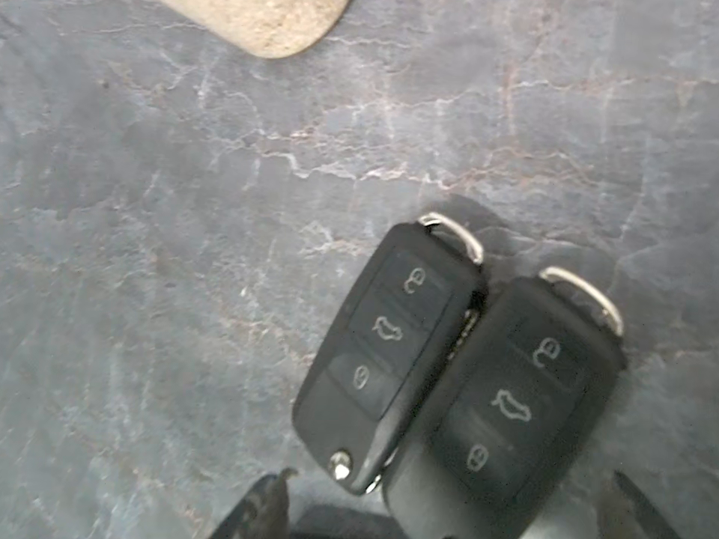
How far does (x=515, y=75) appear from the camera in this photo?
0.13 meters

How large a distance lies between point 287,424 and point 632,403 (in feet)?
0.34

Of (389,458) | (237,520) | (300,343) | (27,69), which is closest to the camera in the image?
(237,520)

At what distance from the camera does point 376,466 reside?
132mm

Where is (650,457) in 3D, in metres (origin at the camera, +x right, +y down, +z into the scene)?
(0.066, 0.039, 0.110)

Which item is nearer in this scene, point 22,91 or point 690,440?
point 690,440

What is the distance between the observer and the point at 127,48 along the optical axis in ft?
0.78

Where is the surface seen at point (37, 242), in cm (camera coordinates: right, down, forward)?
(-14.6, -1.4, 26.3)

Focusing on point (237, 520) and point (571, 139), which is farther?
point (571, 139)

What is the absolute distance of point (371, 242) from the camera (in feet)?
0.51

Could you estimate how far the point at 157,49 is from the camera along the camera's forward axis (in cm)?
22.4

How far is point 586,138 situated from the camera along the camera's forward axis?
0.394 ft

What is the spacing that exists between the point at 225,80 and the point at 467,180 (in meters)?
0.11

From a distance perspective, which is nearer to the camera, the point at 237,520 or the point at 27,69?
the point at 237,520

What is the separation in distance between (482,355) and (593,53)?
78mm

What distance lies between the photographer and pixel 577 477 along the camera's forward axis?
119 millimetres

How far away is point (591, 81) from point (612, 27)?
0.047ft

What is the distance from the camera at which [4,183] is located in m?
0.29

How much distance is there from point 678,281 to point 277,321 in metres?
0.12

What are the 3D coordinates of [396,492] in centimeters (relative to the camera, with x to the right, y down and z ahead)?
(1.0, 4.8, 12.7)

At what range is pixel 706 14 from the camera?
0.340 ft

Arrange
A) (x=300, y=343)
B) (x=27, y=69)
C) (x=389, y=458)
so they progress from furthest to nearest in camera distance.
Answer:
(x=27, y=69)
(x=300, y=343)
(x=389, y=458)

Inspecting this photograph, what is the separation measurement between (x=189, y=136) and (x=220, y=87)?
23 mm
